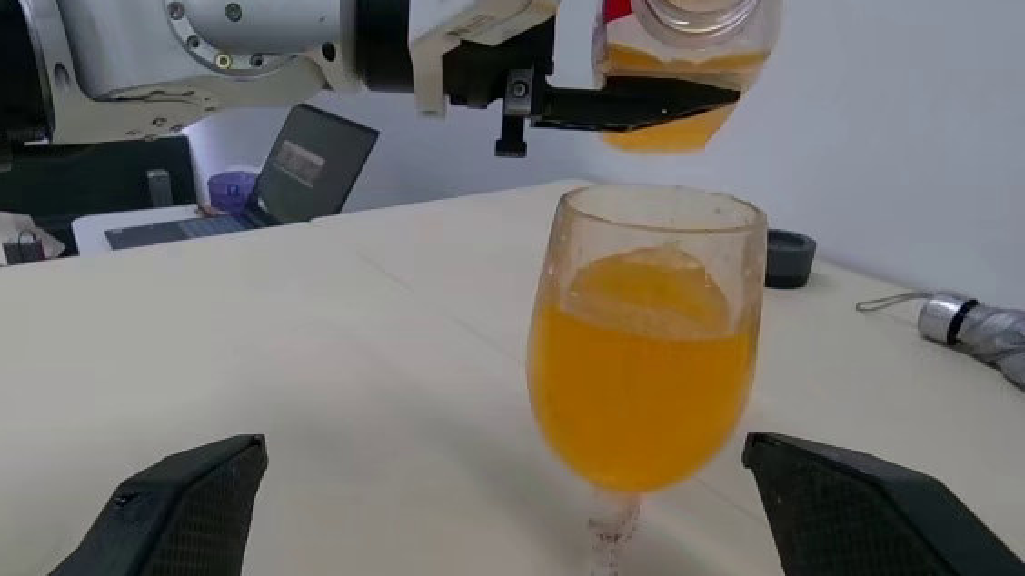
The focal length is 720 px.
Q1. Ignore everything else; how wide is the drink at (x=638, y=353)?
A: 13.6 centimetres
B: 3.6 centimetres
C: 1.9 centimetres
D: 7.0 centimetres
A1. D

Q2. How far is the drink at (x=638, y=353) located from the bottle at (x=684, y=15)?
A: 17.3 centimetres
B: 6.7 centimetres
C: 4.2 centimetres
D: 10.8 centimetres
A2. D

Q3. How far is the bottle at (x=684, y=15) from where the picture was taken?
A: 22.1 centimetres
B: 31.2 centimetres
A3. A

